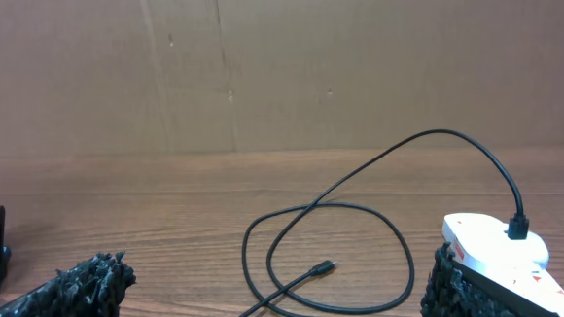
1. How far does the camera sit from the spot at pixel (440,232)? Give it in meters.
roughly 0.38 m
2. Guess how far the spot at pixel (235,281) is from the lens. Give it in meters.
roughly 0.33 m
3. The spot at pixel (270,181): less than 0.4 m from camera? Yes or no?
no
4. does the camera sit more than 0.3 m from the spot at pixel (186,113)
Yes or no?
yes
5. In three-dimensional space, how far apart are the spot at pixel (235,281) and the spot at pixel (334,230)? Give it in meters.
roughly 0.14 m
6. How far does the camera sit from the spot at pixel (94,151)? Give it in meters.
roughly 0.70 m
7. What distance separates the spot at pixel (334,230) from the camera? Give it in meters.
roughly 0.40 m
8. what is distance of the spot at pixel (367,210) to the camera
Give it in meters.
roughly 0.43 m
